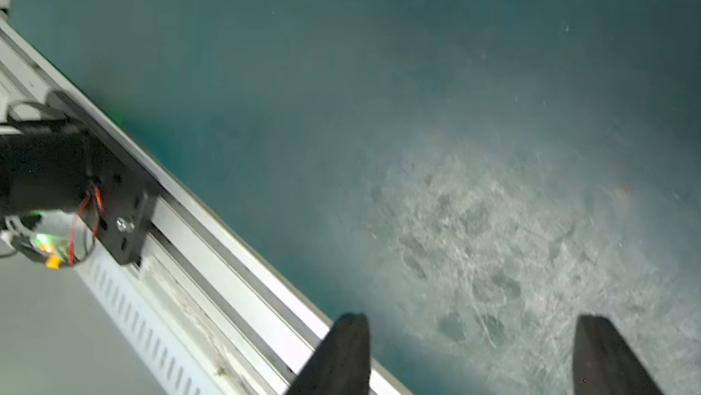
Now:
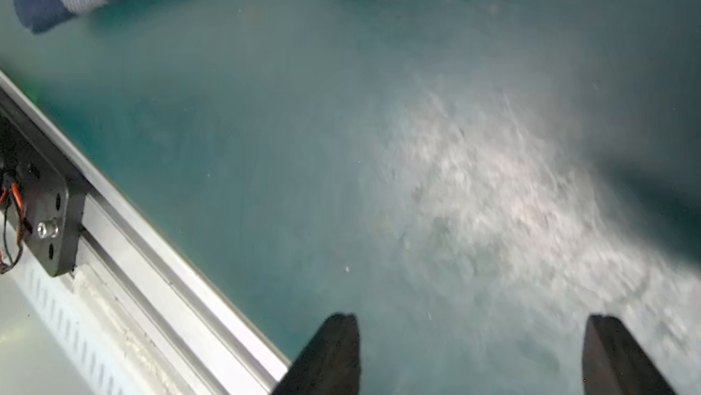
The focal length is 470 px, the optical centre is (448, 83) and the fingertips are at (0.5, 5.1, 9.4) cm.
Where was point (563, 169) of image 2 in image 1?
[523, 157]
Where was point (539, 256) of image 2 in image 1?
[508, 215]
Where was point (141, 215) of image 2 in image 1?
[207, 210]
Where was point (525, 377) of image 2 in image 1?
[498, 301]
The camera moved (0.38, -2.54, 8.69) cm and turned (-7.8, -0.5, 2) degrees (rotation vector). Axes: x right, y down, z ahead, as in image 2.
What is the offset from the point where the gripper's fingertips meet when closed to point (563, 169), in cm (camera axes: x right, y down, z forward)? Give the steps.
Match in image 1: (523, 157)
Lens distortion: small
Without the rotation = (523, 157) rotated by (7.8, 0.5, -2) degrees = (528, 90)
Shift in y = 90 − 169 = -79 px
Pixels from centre = 90 − 83 = 7 px
Depth = (focal length × move down − pixels from centre × move ahead) ÷ shift = (470 × (-2.54) − 7 × 8.69) ÷ (-79) = (-1193.8 − 60.83) ÷ (-79) = -1254.63 ÷ (-79) = 15.9 cm
Right of the camera ≈ 3.9 cm
Down from the camera ≈ 2.7 cm
Offset = (right, down, depth) − fingertips = (3.9, 2.7, 15.9) − (0.5, 5.1, 9.4) = (3.4, -2.4, 6.5) cm
Would the fingertips close on that exact spot? no
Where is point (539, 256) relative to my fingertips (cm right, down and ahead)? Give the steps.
Match in image 1: (508, 215)
Lens distortion: small
Without the rotation = (508, 215) rotated by (7.8, 0.5, -2) degrees = (514, 146)
Shift in y = 146 − 256 = -110 px
Pixels from centre = 146 − 83 = 63 px
Depth = (focal length × move down − pixels from centre × move ahead) ÷ shift = (470 × (-2.54) − 63 × 8.69) ÷ (-110) = (-1193.8 − 547.47) ÷ (-110) = -1741.27 ÷ (-110) = 15.8 cm
Right of the camera ≈ 3.1 cm
Down from the camera ≈ 5.4 cm
Offset = (right, down, depth) − fingertips = (3.1, 5.4, 15.8) − (0.5, 5.1, 9.4) = (2.6, 0.3, 6.4) cm
Would the fingertips close on that exact spot? no
